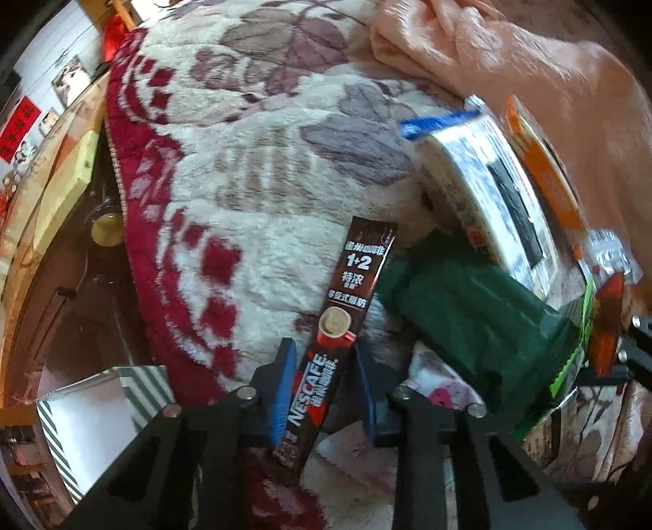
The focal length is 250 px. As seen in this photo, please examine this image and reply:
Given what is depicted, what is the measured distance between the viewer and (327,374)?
0.364 ft

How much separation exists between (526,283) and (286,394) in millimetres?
123

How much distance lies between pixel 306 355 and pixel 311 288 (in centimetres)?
3.4

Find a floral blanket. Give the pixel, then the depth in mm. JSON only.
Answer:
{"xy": [253, 143], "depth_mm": 161}

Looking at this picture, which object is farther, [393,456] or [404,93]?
[404,93]

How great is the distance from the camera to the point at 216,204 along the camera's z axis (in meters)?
0.152

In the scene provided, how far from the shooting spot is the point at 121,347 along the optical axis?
0.135 metres

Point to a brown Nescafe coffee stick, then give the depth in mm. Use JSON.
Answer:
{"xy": [346, 310], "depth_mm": 117}

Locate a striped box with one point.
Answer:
[98, 412]

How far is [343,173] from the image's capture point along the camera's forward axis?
5.68 inches

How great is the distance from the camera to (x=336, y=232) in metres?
0.135

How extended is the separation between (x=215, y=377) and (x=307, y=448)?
0.067 meters

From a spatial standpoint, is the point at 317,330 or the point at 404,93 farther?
the point at 404,93

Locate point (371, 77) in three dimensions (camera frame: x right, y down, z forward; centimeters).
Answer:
(5.1, -21.1, 19.2)

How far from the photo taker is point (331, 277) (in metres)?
0.129

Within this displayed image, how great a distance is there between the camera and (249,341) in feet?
0.423

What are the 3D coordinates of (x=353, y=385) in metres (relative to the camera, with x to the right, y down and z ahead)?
(0.015, 0.052, 0.115)

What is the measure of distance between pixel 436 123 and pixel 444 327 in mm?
92

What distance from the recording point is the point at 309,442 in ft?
0.341
